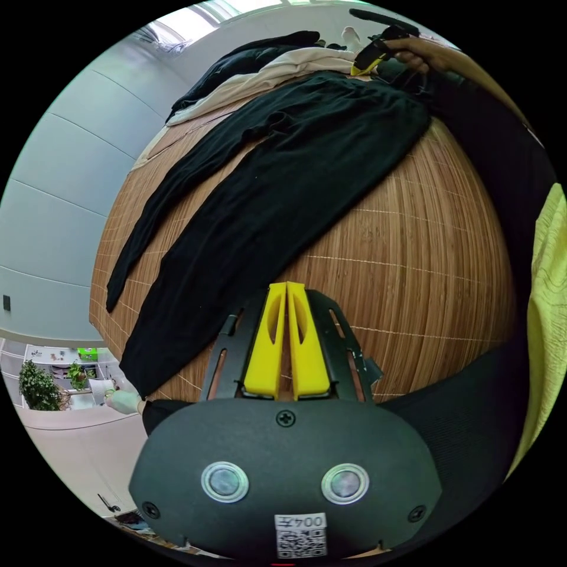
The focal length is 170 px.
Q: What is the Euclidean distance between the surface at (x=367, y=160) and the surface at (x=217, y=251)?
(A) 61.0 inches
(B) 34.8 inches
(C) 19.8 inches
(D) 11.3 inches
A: (D) 11.3 inches
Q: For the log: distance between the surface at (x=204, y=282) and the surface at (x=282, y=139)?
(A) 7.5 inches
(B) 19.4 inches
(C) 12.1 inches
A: (C) 12.1 inches
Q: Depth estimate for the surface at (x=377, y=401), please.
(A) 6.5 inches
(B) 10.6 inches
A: (A) 6.5 inches
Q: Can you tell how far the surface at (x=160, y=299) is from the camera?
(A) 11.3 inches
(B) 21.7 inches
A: (A) 11.3 inches
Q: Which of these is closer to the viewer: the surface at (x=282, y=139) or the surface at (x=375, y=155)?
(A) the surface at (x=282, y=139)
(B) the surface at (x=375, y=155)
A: (B) the surface at (x=375, y=155)
